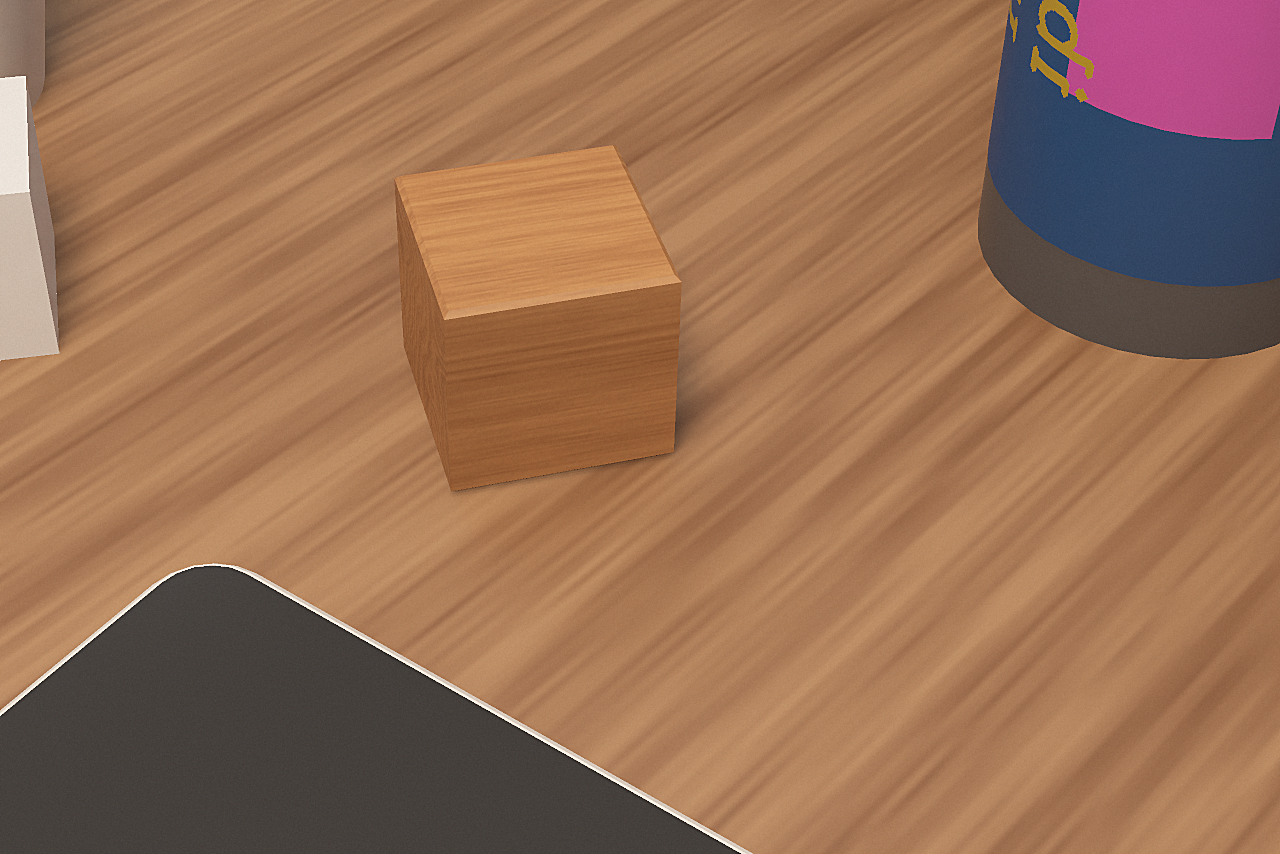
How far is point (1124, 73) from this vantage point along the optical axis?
1.135ft

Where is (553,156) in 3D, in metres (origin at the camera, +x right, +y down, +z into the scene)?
(-0.013, -0.041, 0.354)

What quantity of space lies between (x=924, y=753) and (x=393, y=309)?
121mm

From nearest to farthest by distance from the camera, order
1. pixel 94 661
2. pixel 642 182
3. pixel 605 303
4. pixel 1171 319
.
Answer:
pixel 94 661 → pixel 605 303 → pixel 1171 319 → pixel 642 182

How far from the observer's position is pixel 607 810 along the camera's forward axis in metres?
0.294

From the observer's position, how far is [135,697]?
306 mm

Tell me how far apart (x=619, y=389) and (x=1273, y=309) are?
0.357 feet

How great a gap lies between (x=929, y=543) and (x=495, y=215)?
0.080 metres

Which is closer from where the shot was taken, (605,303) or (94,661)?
(94,661)

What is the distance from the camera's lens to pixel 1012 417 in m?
0.364

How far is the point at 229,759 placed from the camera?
0.299 m

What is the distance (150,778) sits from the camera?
296 mm

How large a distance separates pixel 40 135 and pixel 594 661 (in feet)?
0.521

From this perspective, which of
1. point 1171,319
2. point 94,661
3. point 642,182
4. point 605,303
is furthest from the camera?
point 642,182

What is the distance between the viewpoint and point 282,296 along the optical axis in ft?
1.254

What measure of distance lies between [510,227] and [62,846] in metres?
0.110

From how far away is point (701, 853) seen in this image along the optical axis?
0.950 feet

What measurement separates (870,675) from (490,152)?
0.136 m

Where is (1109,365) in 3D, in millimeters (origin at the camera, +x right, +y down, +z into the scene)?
(75, -10, 374)

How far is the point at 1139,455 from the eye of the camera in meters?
0.358

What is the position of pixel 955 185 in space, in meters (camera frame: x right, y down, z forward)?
(0.055, -0.042, 0.410)

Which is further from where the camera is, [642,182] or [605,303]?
[642,182]

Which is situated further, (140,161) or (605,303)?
(140,161)
